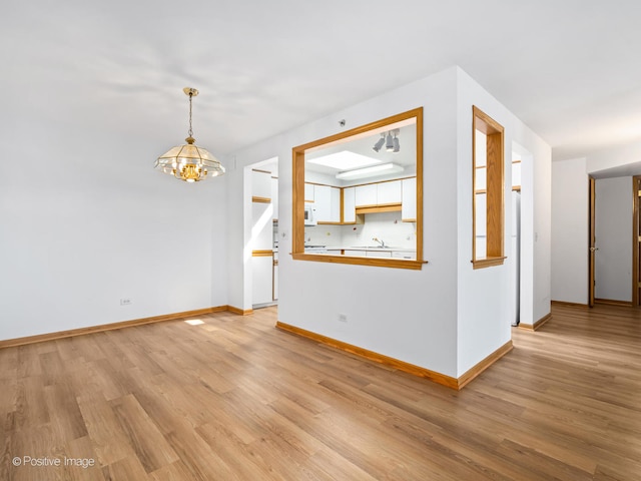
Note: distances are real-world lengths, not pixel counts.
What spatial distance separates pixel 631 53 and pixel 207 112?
3.77 m

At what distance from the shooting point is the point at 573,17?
208 cm

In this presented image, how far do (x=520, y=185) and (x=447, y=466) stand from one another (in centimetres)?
389

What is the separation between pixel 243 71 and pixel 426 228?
204 cm

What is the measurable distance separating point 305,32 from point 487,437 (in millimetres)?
2840

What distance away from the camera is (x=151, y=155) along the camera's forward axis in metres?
4.75

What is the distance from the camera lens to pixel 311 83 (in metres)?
2.98

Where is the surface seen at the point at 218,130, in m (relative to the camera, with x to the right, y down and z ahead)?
(-1.32, -1.42, 4.28)

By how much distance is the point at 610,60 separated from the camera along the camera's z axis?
2586 mm

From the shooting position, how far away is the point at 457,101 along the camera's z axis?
265cm

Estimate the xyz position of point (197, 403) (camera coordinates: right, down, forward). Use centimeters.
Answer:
(-89, 119, 240)

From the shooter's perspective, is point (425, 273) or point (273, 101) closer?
point (425, 273)

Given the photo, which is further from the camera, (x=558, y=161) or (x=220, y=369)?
(x=558, y=161)

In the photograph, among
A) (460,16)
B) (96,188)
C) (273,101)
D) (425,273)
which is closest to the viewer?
(460,16)

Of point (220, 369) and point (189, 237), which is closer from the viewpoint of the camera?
point (220, 369)

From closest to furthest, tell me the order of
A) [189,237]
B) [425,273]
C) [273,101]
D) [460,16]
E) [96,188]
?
[460,16] → [425,273] → [273,101] → [96,188] → [189,237]

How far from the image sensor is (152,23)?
7.01 feet

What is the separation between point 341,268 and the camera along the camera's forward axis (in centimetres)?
359

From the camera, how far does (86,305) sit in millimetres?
4227

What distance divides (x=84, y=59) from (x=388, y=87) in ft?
8.19

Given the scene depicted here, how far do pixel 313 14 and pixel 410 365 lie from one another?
9.14 ft

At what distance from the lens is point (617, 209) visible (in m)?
6.01

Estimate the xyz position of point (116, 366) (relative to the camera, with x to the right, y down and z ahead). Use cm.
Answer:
(-193, 119, 312)
